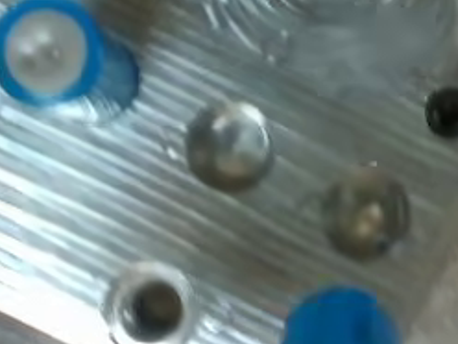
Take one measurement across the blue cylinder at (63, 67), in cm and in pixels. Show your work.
True span ≈ 1.7 cm
Edge pixels: (54, 107), (79, 6)
Apparent span = √((79 - 54)² + (107 - 6)²) = 104 px
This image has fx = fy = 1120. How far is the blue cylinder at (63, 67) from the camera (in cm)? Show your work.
Distance = focal length × true span / apparent span = 1120 × 1.7 / 104 = 18.3 cm
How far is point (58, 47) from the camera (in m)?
0.182
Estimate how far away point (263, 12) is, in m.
0.228
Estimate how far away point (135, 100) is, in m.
0.228
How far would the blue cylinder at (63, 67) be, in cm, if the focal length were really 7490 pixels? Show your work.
Distance = focal length × true span / apparent span = 7490 × 1.7 / 104 = 122.4 cm
